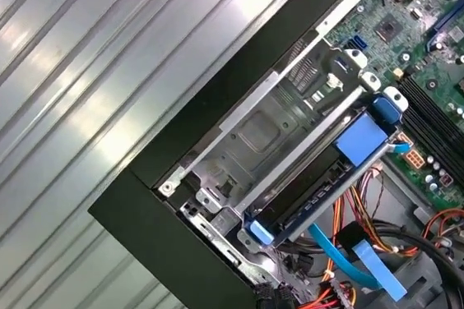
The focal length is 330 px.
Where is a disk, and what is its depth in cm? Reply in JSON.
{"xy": [311, 190], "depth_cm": 20.1}
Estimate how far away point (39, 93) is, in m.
0.35
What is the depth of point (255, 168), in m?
0.35
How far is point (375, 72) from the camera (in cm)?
32.5
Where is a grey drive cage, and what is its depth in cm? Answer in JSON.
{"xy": [262, 136], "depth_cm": 34.7}
